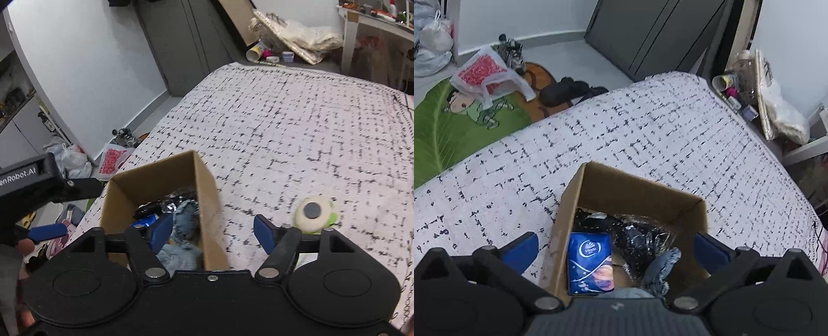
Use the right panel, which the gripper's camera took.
The distance between the lens and the bed seen at (651, 131) is 45.3 cm.
In camera coordinates, the blue tissue pack seen at (590, 262) has a depth of 24.5 cm.
Looking through the camera, the open cardboard box seen at (619, 185) is about 26.3 cm away.
The spot at (687, 147) is at a depth of 46.2 cm.
The distance between the lens and the spot at (595, 207) is 30.2 cm.
Between the spot at (706, 66) and the spot at (465, 43), the one more in the foreground is the spot at (706, 66).
From the lens, the spot at (759, 0) is about 73.8 cm away.
